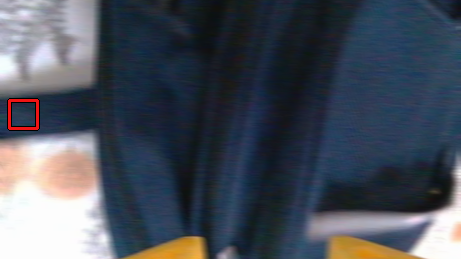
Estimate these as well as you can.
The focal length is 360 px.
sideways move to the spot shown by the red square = Left 12.1 centimeters.
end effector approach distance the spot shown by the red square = 8.9 centimeters.
